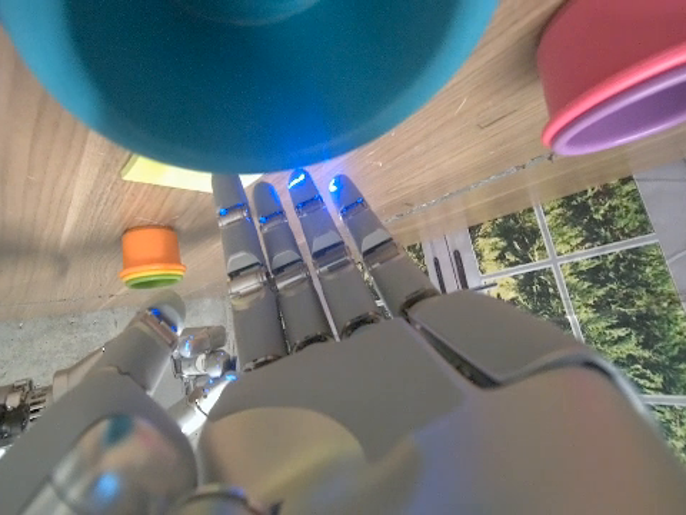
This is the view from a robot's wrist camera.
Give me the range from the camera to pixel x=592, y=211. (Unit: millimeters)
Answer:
534 millimeters
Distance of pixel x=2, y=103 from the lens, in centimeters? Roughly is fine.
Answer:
12 centimeters
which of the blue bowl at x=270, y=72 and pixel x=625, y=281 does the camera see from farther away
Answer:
pixel x=625, y=281
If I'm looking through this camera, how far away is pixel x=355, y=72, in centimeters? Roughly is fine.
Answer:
8 centimeters
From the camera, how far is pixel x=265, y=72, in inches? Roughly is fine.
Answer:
3 inches
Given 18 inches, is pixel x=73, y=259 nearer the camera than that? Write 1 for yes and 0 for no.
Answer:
1
